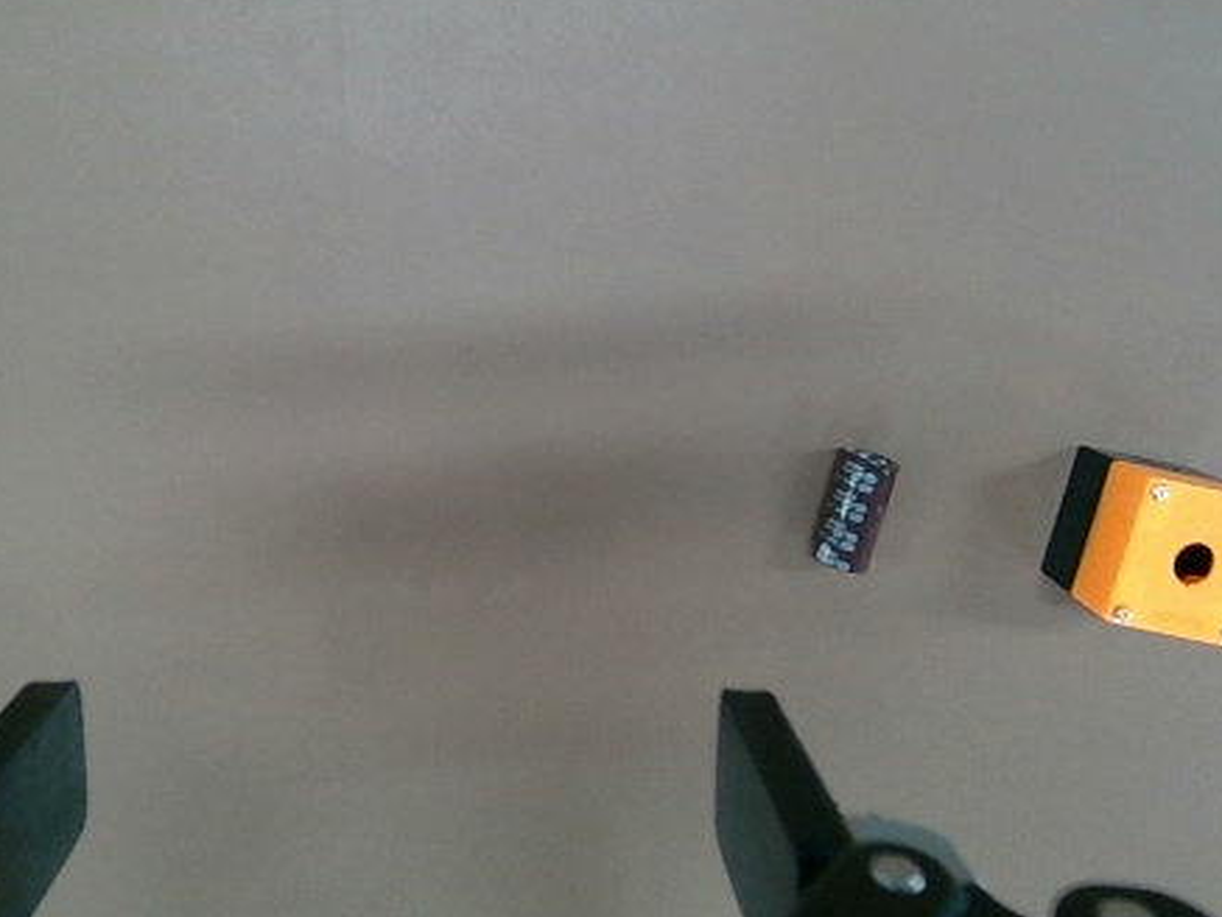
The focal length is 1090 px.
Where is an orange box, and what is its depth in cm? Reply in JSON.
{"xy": [1161, 549], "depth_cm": 53.2}
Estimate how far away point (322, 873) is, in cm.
62.1
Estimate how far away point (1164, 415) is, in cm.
58.5
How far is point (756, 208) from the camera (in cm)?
56.5
